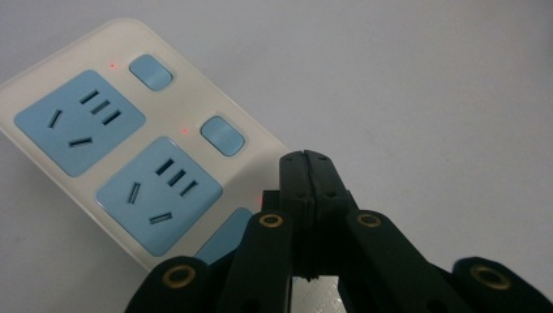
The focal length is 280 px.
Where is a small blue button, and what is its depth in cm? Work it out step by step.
Pixel: (146, 68)
Edges: (137, 58), (164, 86)
Size in pixels = sqrt((164 - 137)**2 + (86 - 58)**2) = 39 px
Actual size ~ 1.7 cm
Distance = focal length * actual size / size in pixels = 280 * 1.7 / 39 = 12.2 cm
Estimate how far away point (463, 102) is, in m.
0.19
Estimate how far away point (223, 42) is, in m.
0.17
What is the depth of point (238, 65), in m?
0.17
